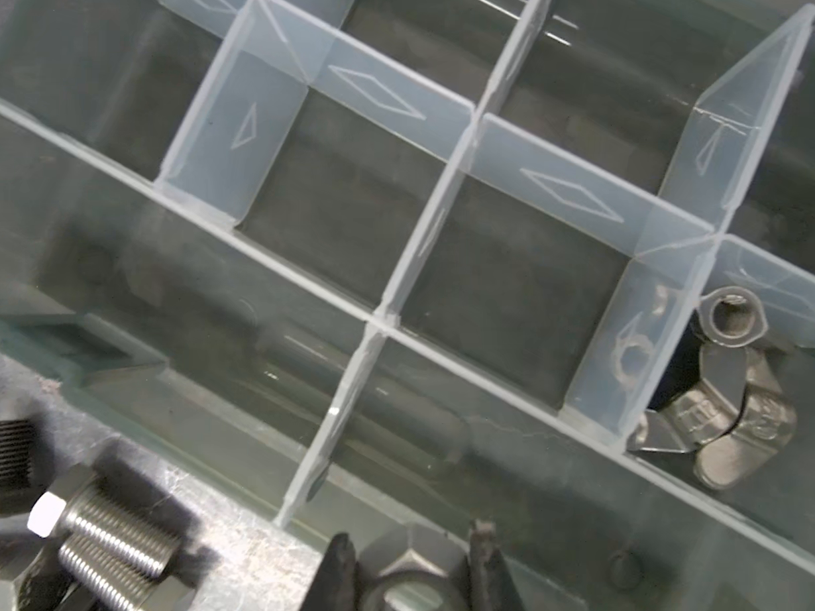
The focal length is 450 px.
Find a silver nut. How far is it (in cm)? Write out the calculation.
Location: (411, 568)
Edge pixels: (358, 601), (468, 601)
Size in the image = 468 - 358 = 110 px
Physical size ≈ 2.1 cm
Distance from the camera = focal length × physical size / size in the image = 450 × 2.1 / 110 = 8.6 cm
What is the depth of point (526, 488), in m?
0.17
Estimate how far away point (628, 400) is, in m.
0.12
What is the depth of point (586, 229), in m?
0.17
